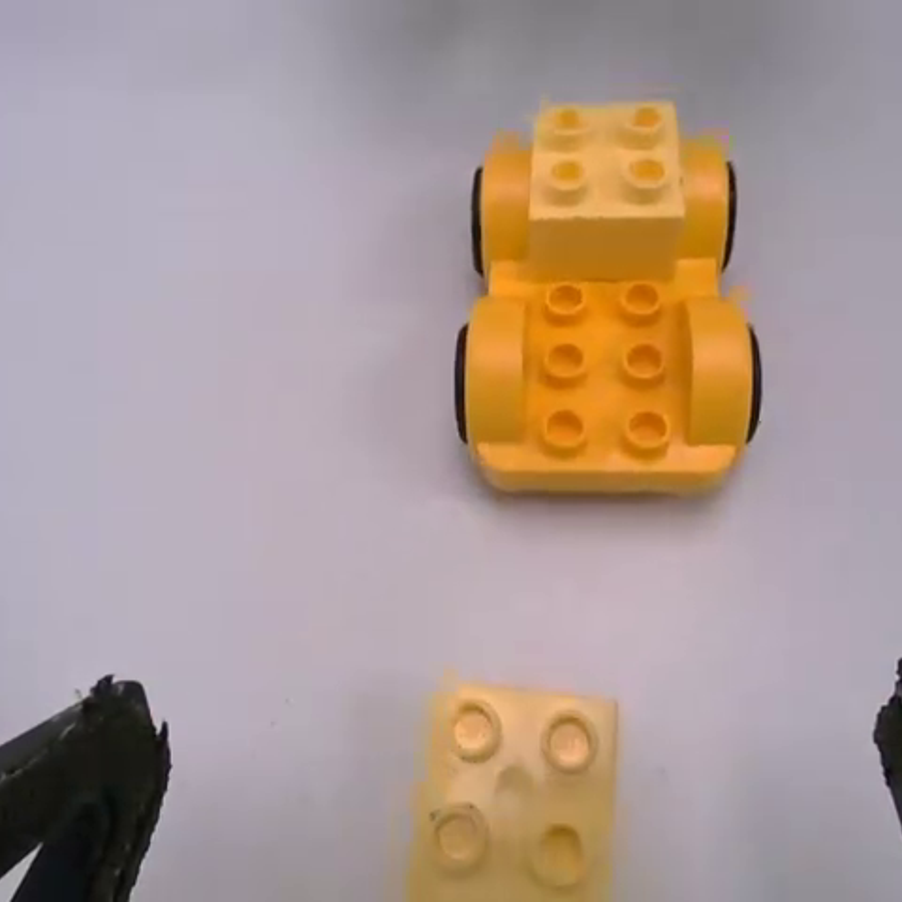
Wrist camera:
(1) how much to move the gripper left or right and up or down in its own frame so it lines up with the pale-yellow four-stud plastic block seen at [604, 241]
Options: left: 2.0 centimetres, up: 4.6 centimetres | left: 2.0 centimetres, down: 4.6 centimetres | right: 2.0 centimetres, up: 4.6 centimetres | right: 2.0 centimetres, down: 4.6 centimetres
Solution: right: 2.0 centimetres, up: 4.6 centimetres
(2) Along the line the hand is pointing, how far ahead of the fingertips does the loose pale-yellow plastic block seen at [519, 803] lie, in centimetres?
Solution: 1.0 centimetres
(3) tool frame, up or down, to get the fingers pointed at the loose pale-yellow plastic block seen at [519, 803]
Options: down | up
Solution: down
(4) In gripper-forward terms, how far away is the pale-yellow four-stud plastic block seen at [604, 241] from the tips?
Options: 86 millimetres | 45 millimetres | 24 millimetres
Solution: 86 millimetres
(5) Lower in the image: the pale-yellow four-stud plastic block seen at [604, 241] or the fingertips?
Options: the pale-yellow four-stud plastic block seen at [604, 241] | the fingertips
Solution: the fingertips
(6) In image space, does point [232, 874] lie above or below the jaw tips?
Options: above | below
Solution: below
